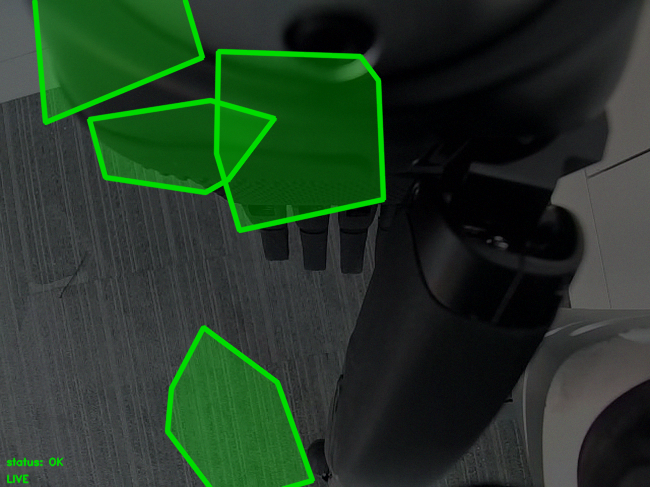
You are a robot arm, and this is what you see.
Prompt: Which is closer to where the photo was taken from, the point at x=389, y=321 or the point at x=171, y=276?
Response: Of the point at x=171, y=276 and the point at x=389, y=321, the one nearer the lens is the point at x=389, y=321.

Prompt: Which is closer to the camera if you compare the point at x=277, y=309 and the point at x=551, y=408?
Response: Of the point at x=277, y=309 and the point at x=551, y=408, the shallower in depth is the point at x=551, y=408.

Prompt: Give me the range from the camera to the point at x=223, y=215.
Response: From the viewpoint of this photo, the point at x=223, y=215 is 55.5 centimeters away.

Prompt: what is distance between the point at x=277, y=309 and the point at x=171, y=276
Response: In the real scene, the point at x=277, y=309 and the point at x=171, y=276 are separated by 19.8 centimeters, point to point.

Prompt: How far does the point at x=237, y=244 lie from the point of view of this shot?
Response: The distance from the camera to the point at x=237, y=244 is 55.4 centimeters.

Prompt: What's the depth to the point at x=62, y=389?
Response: In this image, the depth of the point at x=62, y=389 is roughly 53.6 centimeters.

